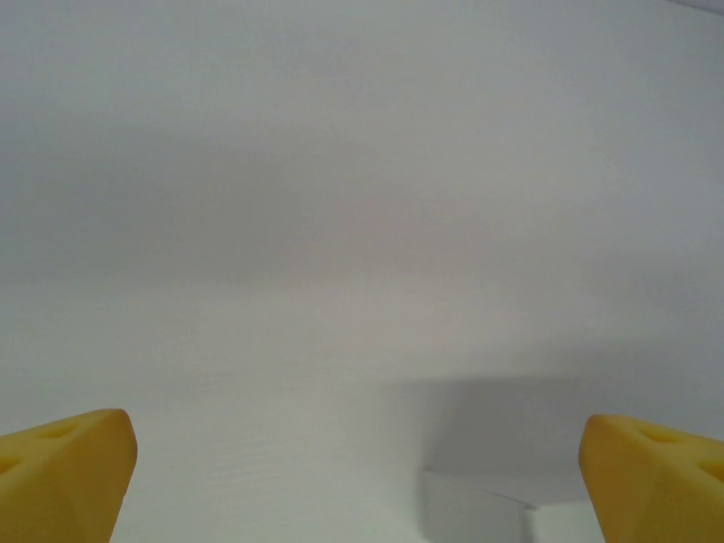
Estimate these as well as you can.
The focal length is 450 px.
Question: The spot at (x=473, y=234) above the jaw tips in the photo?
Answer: Yes.

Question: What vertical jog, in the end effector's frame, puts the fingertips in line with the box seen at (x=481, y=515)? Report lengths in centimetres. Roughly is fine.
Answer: Move 14 cm down.

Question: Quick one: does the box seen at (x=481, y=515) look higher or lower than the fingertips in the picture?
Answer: The box seen at (x=481, y=515) is lower in the picture.

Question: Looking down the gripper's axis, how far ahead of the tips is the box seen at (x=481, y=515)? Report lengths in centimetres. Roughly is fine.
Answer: That'd be 8 cm.

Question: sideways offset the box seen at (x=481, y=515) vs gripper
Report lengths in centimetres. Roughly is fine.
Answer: 6 cm right, roughly.

